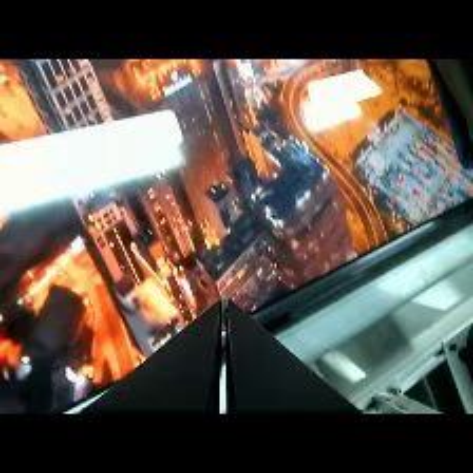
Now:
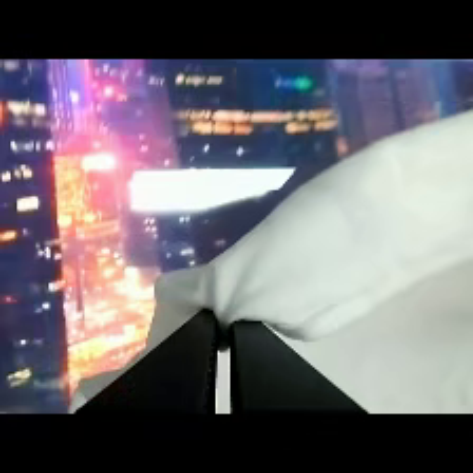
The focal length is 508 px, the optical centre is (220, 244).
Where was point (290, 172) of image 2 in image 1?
out of view
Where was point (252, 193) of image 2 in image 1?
out of view
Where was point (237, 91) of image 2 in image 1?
out of view
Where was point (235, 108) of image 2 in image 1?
out of view
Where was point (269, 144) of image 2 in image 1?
out of view
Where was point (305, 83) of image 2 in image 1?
out of view
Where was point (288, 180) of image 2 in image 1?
out of view
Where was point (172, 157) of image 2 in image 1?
out of view
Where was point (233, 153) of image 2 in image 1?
out of view
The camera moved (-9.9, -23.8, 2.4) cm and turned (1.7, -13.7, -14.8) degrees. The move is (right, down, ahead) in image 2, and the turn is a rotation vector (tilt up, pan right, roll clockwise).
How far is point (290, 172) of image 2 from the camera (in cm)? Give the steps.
Same point in image 1: out of view, so can't triangulate
Estimated depth ≈ 40.0 cm
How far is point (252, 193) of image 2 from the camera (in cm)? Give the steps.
Same point in image 1: out of view, so can't triangulate
Estimated depth ≈ 38.9 cm
